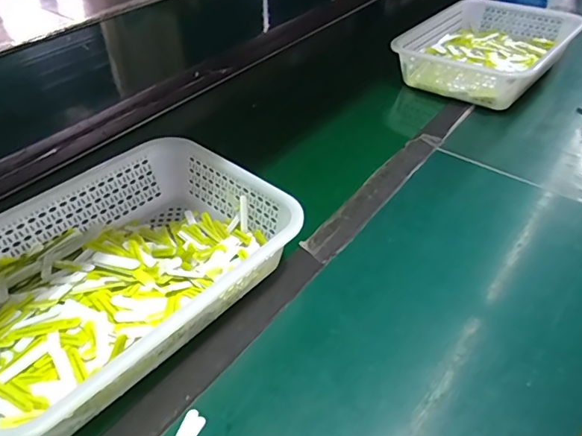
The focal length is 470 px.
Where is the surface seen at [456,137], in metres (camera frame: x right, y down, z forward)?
(0.275, -0.134, 0.780)

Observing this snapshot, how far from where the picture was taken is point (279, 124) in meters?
2.25

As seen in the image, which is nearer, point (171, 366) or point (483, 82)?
point (171, 366)

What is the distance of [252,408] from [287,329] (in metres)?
0.09

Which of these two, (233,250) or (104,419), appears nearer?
(104,419)

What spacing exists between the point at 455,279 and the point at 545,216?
0.628 ft

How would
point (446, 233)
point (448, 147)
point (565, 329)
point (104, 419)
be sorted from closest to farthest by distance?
point (104, 419)
point (565, 329)
point (446, 233)
point (448, 147)

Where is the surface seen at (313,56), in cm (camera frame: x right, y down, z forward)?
(9.1, -64.4, 188.9)

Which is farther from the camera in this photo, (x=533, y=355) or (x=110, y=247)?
(x=110, y=247)

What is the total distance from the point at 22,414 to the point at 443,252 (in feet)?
1.54

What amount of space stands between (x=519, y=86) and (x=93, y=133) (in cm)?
72.6

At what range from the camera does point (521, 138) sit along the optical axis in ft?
2.59

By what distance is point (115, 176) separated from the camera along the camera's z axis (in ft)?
1.99

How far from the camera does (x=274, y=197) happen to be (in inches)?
21.74

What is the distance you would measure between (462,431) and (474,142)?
488mm

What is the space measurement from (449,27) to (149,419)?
0.97 meters

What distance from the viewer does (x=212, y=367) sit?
1.550 ft

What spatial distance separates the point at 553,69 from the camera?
1.05m

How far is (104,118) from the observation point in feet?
2.73

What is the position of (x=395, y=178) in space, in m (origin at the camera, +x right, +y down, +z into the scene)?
(0.158, -0.059, 0.707)

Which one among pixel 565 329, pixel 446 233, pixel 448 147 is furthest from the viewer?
pixel 448 147

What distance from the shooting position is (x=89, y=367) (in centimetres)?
40.8

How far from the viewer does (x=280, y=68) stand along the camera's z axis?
6.537ft
